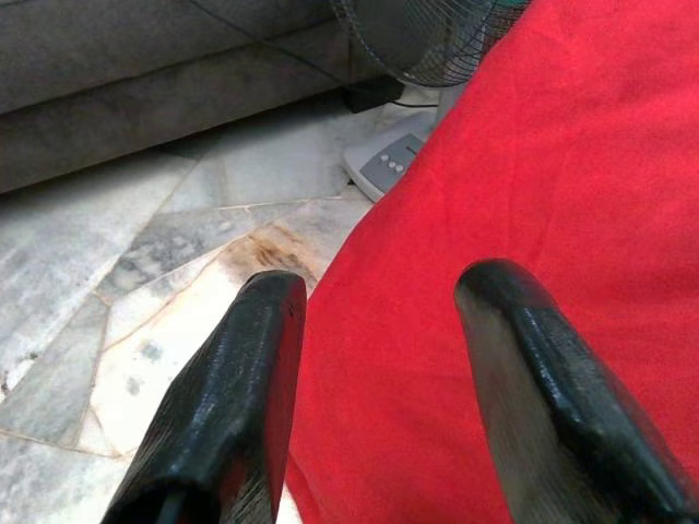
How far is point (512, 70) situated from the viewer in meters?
0.299

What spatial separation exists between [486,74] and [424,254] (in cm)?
13.6

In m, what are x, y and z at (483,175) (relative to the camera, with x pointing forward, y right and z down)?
(0.303, 0.088, -0.061)

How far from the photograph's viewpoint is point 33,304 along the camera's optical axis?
63.6 cm

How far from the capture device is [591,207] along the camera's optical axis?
0.252 metres

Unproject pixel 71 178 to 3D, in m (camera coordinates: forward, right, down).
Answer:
(0.799, -0.514, -0.155)

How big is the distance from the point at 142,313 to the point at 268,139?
406 millimetres

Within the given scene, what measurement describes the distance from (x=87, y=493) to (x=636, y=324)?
0.562m

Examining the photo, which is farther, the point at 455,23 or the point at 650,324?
the point at 455,23

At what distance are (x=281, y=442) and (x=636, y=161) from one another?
0.250m

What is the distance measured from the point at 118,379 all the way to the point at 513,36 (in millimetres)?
582

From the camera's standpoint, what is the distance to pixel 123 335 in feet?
1.995

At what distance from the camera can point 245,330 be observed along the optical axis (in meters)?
0.069

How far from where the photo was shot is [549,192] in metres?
0.269

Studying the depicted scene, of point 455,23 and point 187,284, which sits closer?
point 455,23

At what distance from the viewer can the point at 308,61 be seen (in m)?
0.741

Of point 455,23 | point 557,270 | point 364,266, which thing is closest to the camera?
point 557,270

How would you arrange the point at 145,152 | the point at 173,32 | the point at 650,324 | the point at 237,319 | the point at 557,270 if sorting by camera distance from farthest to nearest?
1. the point at 145,152
2. the point at 173,32
3. the point at 557,270
4. the point at 650,324
5. the point at 237,319

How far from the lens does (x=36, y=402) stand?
55.2cm

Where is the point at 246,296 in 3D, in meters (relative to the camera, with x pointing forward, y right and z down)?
(0.080, -0.019, 0.006)

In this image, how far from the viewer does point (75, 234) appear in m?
0.719

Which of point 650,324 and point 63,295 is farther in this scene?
point 63,295

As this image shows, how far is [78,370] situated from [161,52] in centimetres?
44.0
